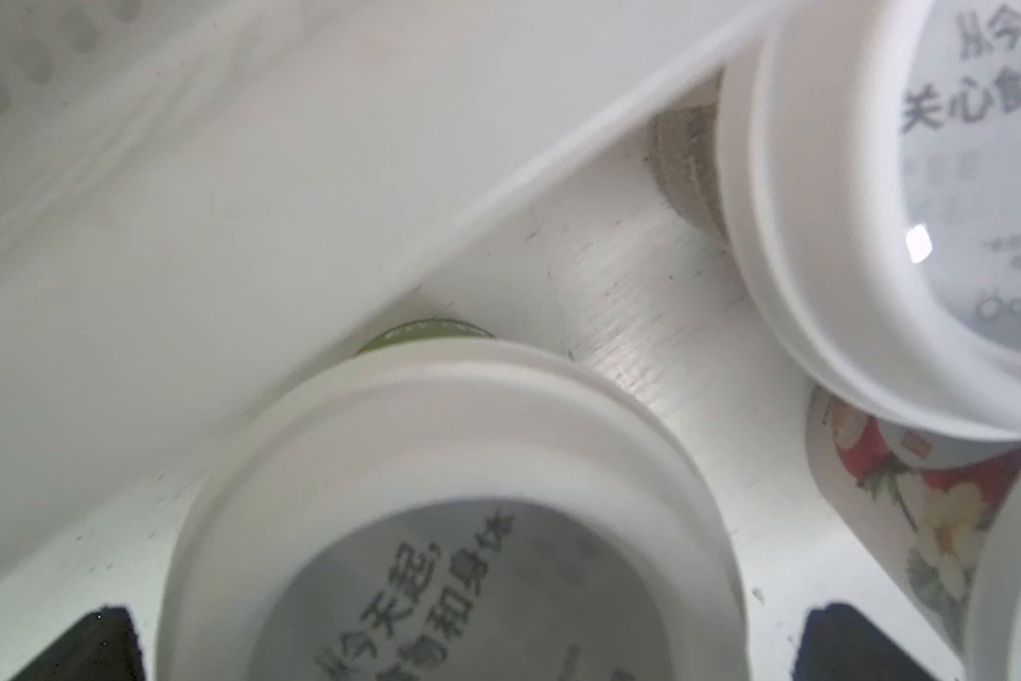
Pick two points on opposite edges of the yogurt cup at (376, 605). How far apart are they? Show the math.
Real span ≈ 6.3 cm
Endpoints: (164, 605), (742, 605)
Span in pixels = 742 - 164 = 578 px
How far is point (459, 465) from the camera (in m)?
0.074
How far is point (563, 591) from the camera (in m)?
0.088
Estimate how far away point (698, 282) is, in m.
0.149
